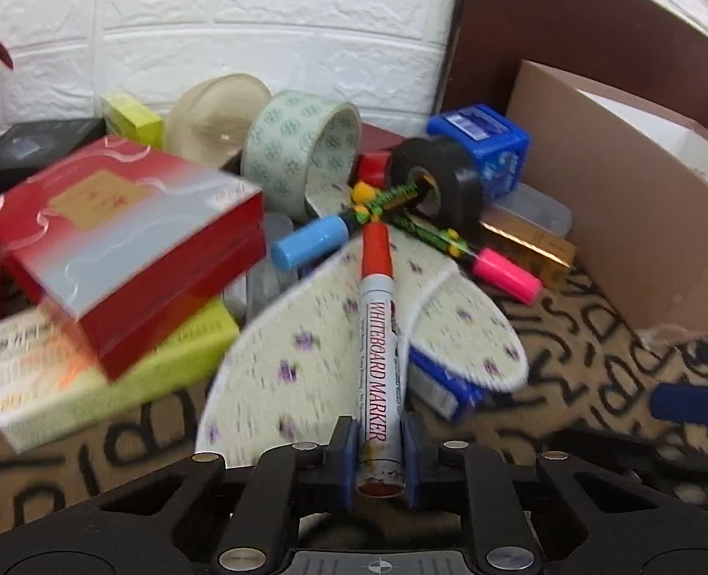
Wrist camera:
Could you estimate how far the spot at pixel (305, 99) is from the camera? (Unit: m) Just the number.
0.280
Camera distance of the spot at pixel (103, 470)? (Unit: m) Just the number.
0.157
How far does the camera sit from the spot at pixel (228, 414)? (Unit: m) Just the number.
0.162
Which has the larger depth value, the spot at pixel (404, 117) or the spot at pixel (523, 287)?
spot at pixel (404, 117)
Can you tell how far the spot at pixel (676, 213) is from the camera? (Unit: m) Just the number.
0.234
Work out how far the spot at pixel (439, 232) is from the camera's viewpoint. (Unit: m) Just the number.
0.292
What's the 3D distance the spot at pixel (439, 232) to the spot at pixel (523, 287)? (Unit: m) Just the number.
0.064
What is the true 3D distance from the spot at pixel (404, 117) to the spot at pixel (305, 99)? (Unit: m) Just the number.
0.180
